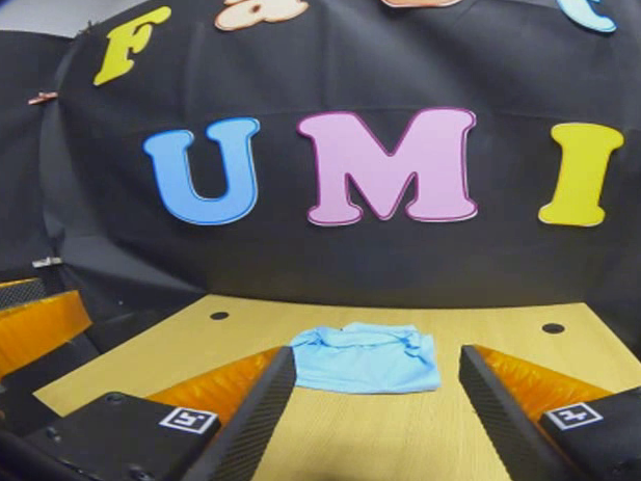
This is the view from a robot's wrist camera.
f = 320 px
When the table at (382, 463) and the surface at (426, 306) are compared by camera distance, the farther is the surface at (426, 306).
The surface at (538, 190) sits 52.4 centimeters from the camera.
In the comparison between the surface at (593, 211) and the surface at (566, 392), the closer to the camera is the surface at (566, 392).
The photo places the surface at (221, 386) at a depth of 10.5 centimeters.
